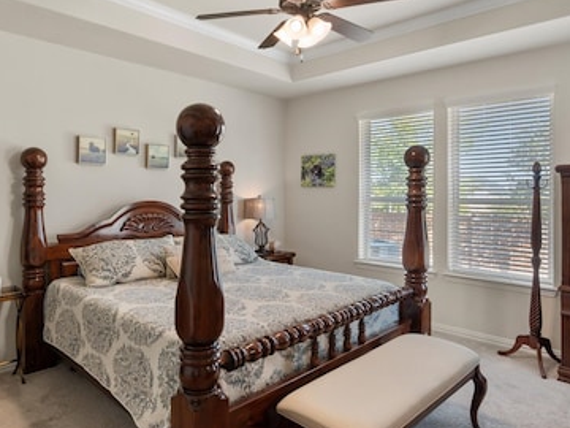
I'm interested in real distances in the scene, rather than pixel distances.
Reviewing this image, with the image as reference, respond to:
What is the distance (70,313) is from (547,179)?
3.87 meters

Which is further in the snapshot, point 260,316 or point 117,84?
point 117,84

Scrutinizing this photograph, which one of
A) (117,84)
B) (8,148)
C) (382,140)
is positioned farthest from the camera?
(382,140)

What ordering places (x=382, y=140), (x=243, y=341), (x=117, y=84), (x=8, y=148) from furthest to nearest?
(x=382, y=140)
(x=117, y=84)
(x=8, y=148)
(x=243, y=341)

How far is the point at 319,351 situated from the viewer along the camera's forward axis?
236 cm

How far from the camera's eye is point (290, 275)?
347cm

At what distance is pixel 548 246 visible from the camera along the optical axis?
3834 millimetres

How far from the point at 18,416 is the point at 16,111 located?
85.4 inches

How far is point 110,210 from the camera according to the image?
3786 millimetres

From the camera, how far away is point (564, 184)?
3.32 meters

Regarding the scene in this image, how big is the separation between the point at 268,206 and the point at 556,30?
3.02 metres

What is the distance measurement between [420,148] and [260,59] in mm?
2034

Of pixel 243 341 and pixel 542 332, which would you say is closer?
pixel 243 341

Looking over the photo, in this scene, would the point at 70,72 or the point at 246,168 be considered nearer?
the point at 70,72

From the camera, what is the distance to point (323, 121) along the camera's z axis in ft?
17.1

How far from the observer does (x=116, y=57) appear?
12.2ft

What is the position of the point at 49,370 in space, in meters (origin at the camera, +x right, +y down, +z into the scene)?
(-1.82, 1.20, 3.20)

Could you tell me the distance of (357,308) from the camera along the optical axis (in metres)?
2.54

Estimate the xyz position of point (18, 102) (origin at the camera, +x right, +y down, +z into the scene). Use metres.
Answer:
(-2.08, -0.87, 3.16)

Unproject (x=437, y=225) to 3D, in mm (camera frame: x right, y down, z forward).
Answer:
(1483, 113, 4409)

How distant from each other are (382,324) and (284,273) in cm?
93

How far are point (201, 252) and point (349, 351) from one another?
1.34 m

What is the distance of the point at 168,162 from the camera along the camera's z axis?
4.19 meters
